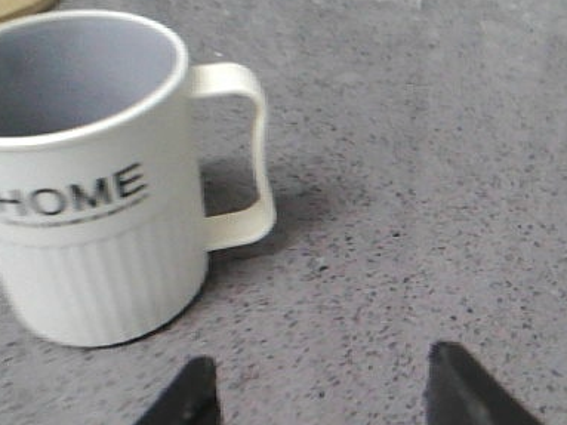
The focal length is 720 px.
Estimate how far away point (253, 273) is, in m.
0.285
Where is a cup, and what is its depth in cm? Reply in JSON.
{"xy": [56, 120], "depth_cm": 26.5}
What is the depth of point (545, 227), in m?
0.300
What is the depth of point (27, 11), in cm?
44.7
